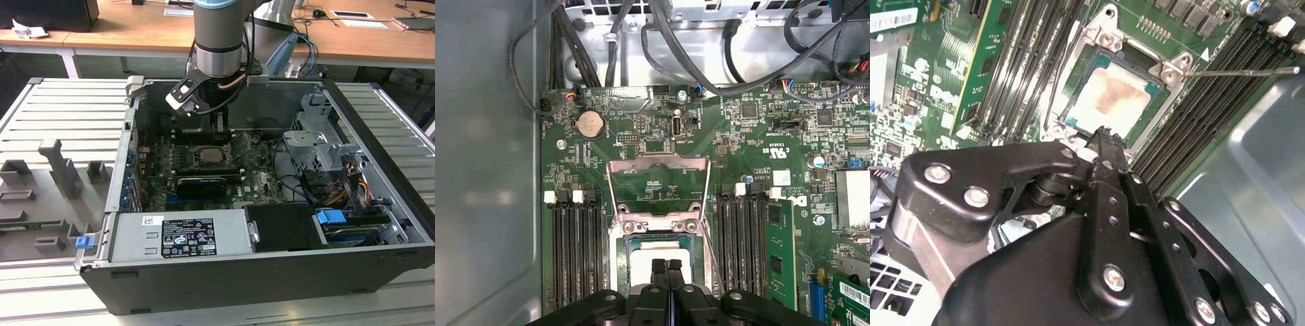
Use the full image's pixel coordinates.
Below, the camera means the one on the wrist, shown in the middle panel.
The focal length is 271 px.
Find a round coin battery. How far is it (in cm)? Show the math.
Position in the image: (590, 124)
Endpoints: (580, 114), (601, 135)
Size in the image = sqrt((601 - 580)^2 + (135 - 114)^2) = 30 px
Real size: about 2.2 cm
Depth = focal length * real size / size in the image = 271 * 2.2 / 30 = 19.9 cm
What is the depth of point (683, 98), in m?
0.209
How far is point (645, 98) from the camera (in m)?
0.210
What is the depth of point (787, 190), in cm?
20.4
